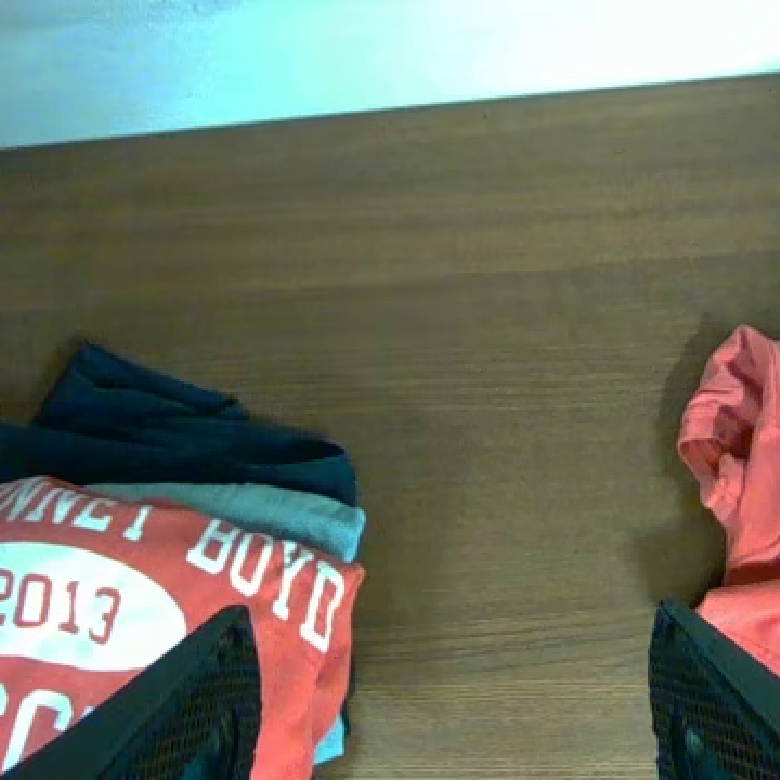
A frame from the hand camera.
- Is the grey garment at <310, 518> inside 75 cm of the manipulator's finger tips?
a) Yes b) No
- a)
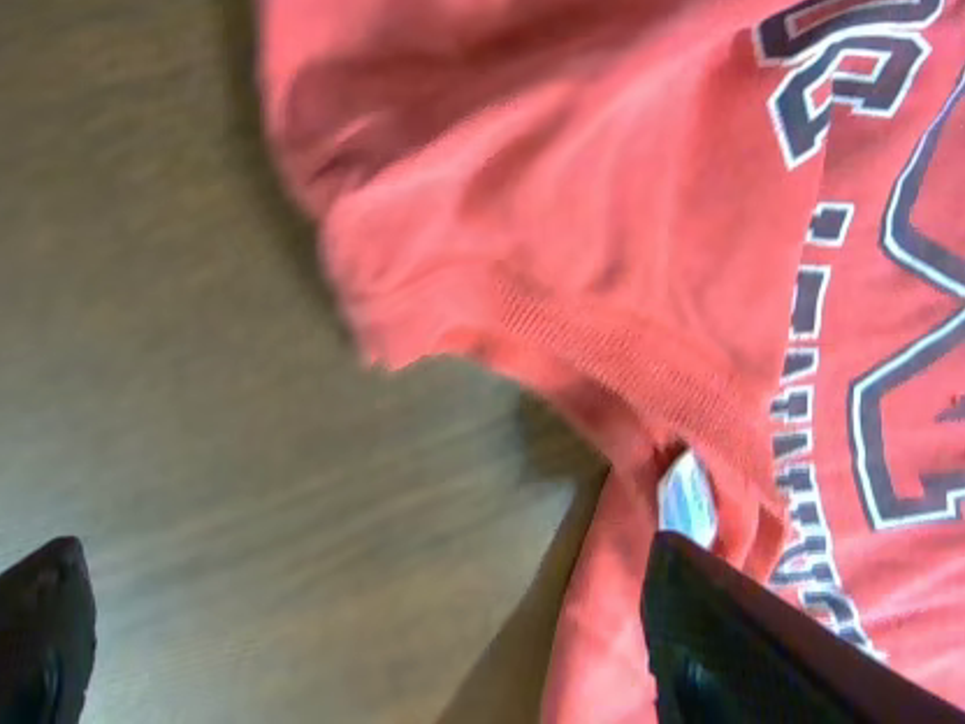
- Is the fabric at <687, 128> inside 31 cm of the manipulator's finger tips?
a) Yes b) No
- a)
